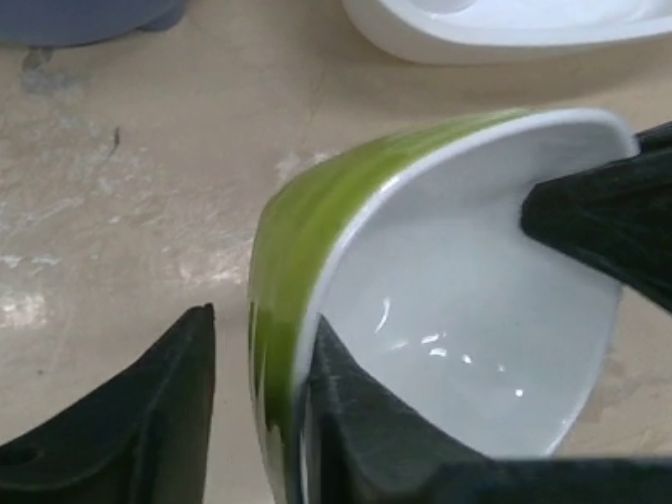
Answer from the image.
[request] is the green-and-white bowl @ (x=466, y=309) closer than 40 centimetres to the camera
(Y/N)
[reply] Y
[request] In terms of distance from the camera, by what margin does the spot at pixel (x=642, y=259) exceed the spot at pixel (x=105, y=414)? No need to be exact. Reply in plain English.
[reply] 7 centimetres more distance.
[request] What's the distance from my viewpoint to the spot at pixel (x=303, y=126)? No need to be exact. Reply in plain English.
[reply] Roughly 36 centimetres from the viewpoint.
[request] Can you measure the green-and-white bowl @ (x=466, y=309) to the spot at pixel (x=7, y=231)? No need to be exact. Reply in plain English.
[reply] About 24 centimetres, straight-line.
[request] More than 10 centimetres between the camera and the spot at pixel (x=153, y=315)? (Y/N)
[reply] Y
